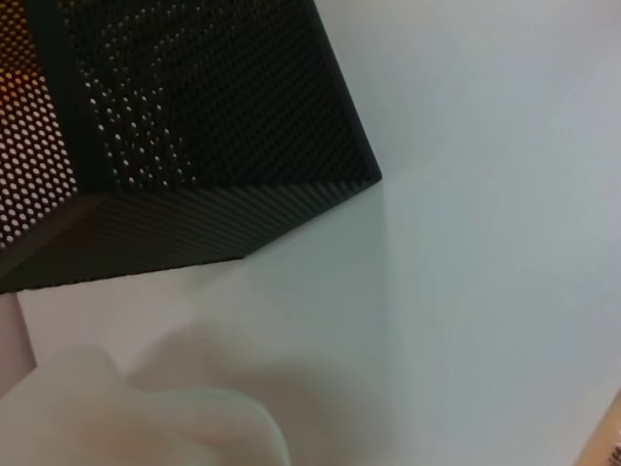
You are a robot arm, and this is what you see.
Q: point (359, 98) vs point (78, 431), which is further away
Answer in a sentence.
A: Comparing point (78, 431) and point (359, 98), the more distant object is point (78, 431).
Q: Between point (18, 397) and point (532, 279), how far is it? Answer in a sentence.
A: Measured point to point, point (532, 279) and point (18, 397) are 183 mm apart.
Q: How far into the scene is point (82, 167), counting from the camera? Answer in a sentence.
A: In camera coordinates, point (82, 167) has a depth of 141 mm.
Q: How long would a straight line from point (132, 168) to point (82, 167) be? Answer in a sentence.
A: Taking depth into account, point (132, 168) and point (82, 167) are 11 mm apart.
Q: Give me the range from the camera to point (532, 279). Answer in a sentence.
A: Along the camera's viewing axis, point (532, 279) is 196 mm out.
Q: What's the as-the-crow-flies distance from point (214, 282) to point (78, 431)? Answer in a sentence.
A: In the real scene, point (214, 282) and point (78, 431) are separated by 73 mm, point to point.
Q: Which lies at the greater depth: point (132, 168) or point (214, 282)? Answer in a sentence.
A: Given point (132, 168) and point (214, 282), the farther one from the lens is point (214, 282).
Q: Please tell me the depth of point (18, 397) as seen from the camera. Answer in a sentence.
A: In camera coordinates, point (18, 397) has a depth of 259 mm.
